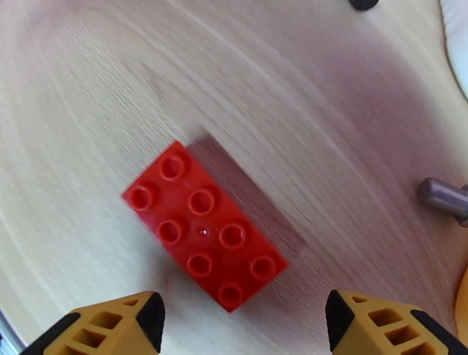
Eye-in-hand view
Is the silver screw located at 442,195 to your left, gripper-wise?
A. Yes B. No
B.

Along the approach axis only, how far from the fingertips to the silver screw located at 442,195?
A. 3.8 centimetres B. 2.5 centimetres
B.

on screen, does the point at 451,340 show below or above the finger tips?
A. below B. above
A.

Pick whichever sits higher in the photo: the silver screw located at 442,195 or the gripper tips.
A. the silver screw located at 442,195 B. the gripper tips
A.

